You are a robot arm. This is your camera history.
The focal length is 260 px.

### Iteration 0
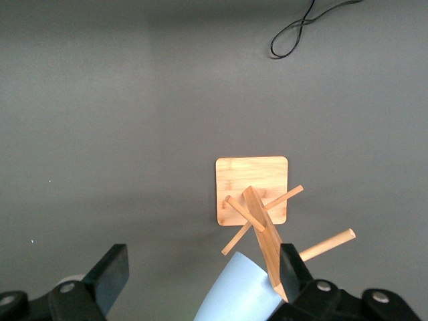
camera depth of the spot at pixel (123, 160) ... 22.8 in

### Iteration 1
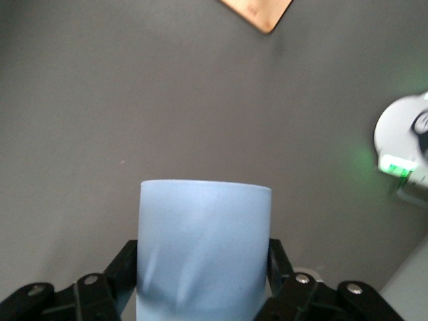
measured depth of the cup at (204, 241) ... 4.3 in
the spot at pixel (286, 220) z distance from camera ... 23.2 in

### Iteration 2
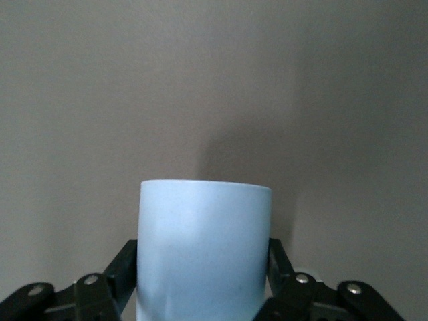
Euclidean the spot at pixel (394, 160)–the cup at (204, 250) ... 7.8 in
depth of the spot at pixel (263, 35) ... 8.8 in
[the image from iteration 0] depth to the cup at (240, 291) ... 11.3 in
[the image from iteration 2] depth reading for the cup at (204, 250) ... 4.3 in

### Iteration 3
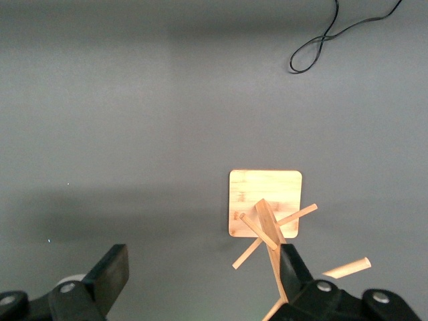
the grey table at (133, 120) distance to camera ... 22.6 in
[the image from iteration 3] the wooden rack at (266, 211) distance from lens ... 20.4 in
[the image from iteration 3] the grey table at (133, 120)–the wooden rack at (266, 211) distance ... 13.5 in
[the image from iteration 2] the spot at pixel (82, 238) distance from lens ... 9.5 in
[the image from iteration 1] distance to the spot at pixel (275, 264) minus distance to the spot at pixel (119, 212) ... -17.7 in
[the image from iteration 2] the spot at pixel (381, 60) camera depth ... 8.6 in
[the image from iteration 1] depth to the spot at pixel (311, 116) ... 21.4 in
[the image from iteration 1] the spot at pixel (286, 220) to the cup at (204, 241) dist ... 20.4 in
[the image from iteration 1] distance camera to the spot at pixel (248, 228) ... 4.5 in
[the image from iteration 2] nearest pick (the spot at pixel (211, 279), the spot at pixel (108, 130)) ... The spot at pixel (211, 279)
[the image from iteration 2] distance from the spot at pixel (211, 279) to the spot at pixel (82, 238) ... 7.2 in
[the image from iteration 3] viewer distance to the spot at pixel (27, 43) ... 21.7 in
